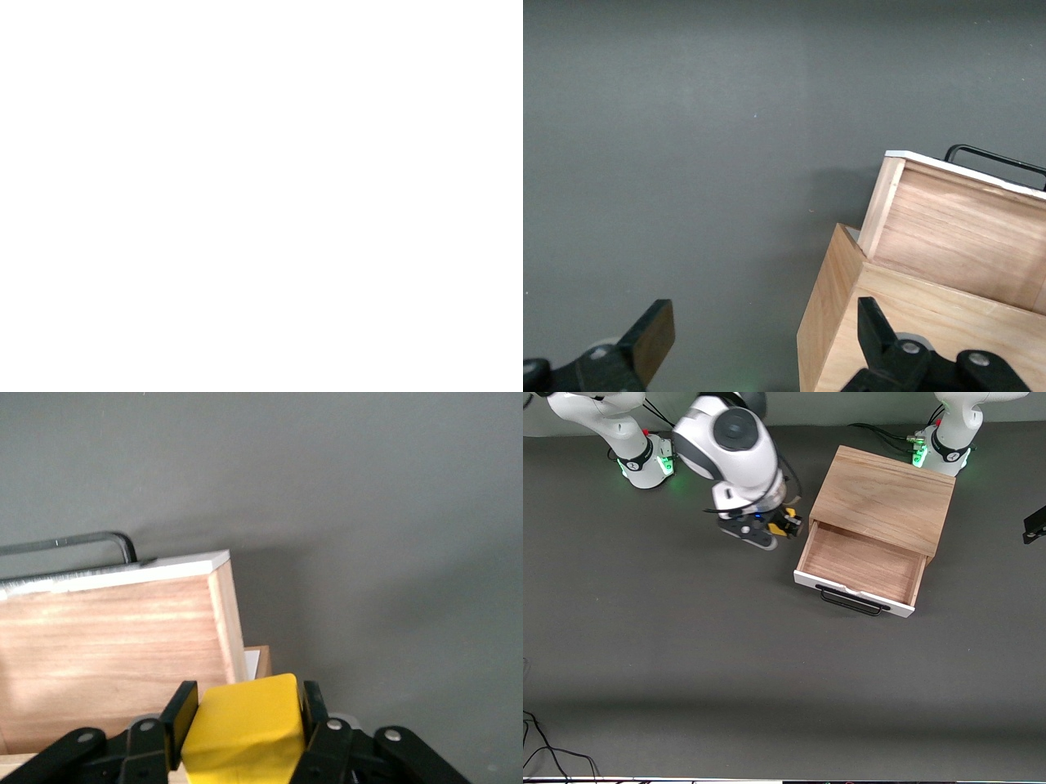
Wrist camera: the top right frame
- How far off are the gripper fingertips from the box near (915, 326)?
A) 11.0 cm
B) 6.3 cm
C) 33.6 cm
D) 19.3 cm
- C
